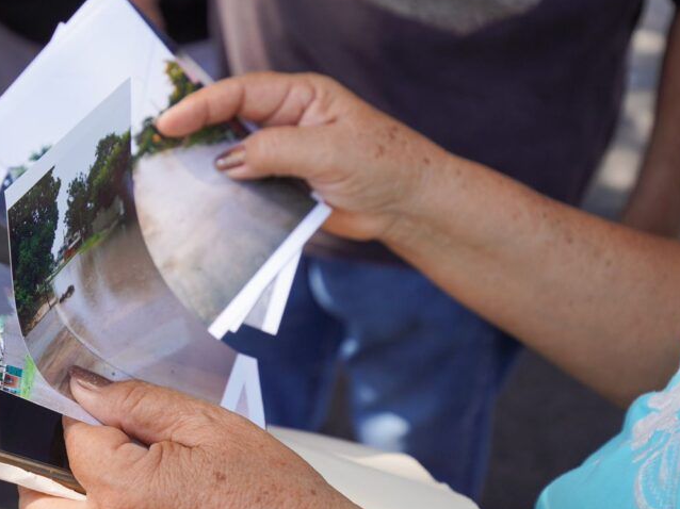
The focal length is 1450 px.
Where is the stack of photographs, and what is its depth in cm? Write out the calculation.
Pixel: (111, 232)
Opposite edges: (62, 412), (160, 39)
Size in pixels = sqrt((160 - 62)^2 + (412 - 39)^2) = 386 px
Actual size ≈ 17.0 cm
Distance from the camera = focal length * actual size / size in pixels = 1450 * 17.0 / 386 = 63.9 cm
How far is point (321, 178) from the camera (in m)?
0.723
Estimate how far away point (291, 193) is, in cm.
73.6
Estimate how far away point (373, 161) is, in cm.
71.4
